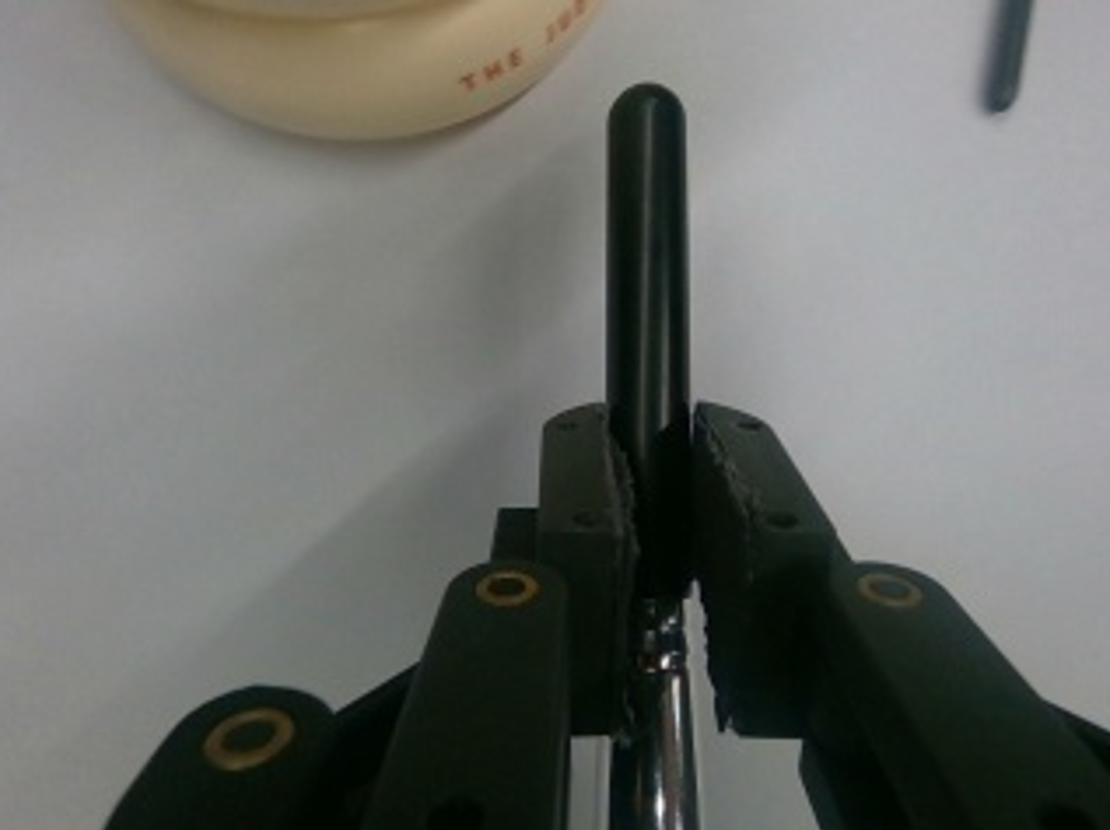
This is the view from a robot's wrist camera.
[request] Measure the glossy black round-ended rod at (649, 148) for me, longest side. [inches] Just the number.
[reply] 2.4
